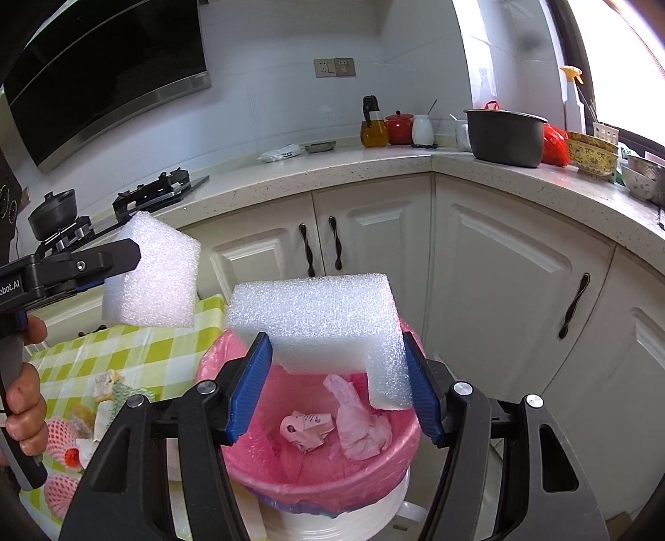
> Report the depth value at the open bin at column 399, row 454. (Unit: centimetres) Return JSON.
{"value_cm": 15.1}
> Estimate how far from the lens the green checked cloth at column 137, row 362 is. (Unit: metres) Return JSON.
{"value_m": 0.344}
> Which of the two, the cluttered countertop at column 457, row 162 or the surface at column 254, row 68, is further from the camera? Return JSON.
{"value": "surface at column 254, row 68"}
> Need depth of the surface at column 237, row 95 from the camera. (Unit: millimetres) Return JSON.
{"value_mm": 773}
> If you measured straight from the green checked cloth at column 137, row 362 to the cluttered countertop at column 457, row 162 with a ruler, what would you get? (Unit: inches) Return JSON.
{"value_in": 28.4}
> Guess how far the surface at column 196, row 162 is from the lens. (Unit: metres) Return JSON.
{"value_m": 0.848}
